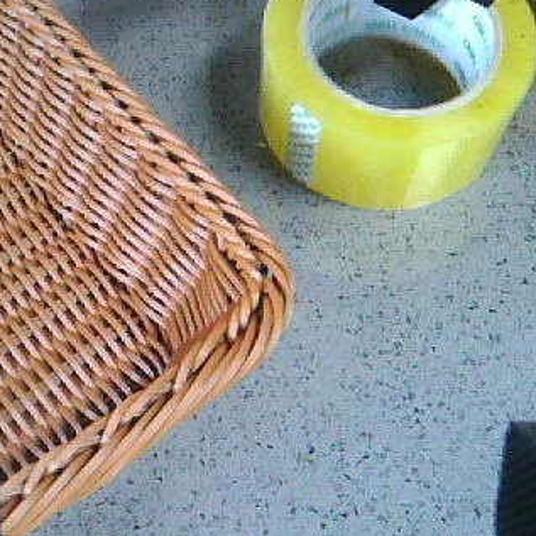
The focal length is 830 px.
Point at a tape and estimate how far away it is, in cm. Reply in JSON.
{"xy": [360, 153], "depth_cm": 32.7}
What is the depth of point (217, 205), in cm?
27.3
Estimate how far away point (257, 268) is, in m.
0.259
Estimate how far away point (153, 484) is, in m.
0.289
